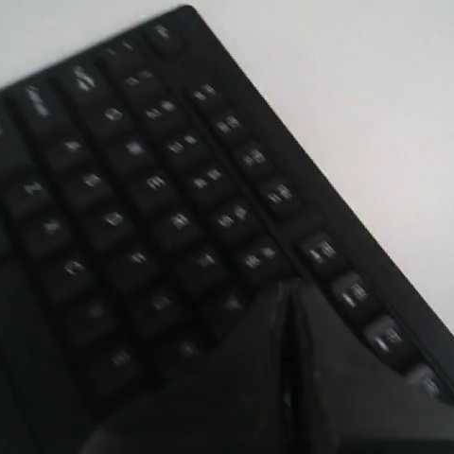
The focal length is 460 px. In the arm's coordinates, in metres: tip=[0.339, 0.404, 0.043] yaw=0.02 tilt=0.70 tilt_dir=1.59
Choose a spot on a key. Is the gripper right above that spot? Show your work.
Key: at (92, 321)
Spot straight below the gripper: (284, 346)
Offset right in the picture ≈ -0.064 m
Offset up in the picture ≈ 0.007 m
Picture right, in the arm's axes = (cos(yaw), sin(yaw)) = (cos(0.02), sin(0.02)) = (1.000, 0.020)
Picture up, in the arm's axes = (-sin(yaw), cos(yaw)) = (-0.020, 1.000)
Move = offset right · picture right + offset up · picture up = -0.064 · (1.000, 0.020) + 0.007 · (-0.020, 1.000) = (-0.064, 0.006) m
Target = tip + move = (0.339, 0.404) + (-0.064, 0.006) = (0.275, 0.410) m
Length of the move = √((-0.064)² + 0.006²) = 0.064 m
Lined up (within 0.02 m)? 0.064 ≥ 0.02, so no
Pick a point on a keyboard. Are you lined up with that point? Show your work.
Keyboard: at (148, 194)
Spot straight below the gripper: (284, 346)
Offset right in the picture ≈ -0.051 m
Offset up in the picture ≈ 0.053 m
Picture right, in the arm's axes = (cos(yaw), sin(yaw)) = (cos(0.02), sin(0.02)) = (1.000, 0.020)
Picture up, in the arm's axes = (-sin(yaw), cos(yaw)) = (-0.020, 1.000)
Move = offset right · picture right + offset up · picture up = -0.051 · (1.000, 0.020) + 0.053 · (-0.020, 1.000) = (-0.052, 0.052) m
Target = tip + move = (0.339, 0.404) + (-0.052, 0.052) = (0.287, 0.456) m
Length of the move = √((-0.052)² + 0.052²) = 0.074 m
Lined up (within 0.02 m)? 0.074 ≥ 0.02, so no
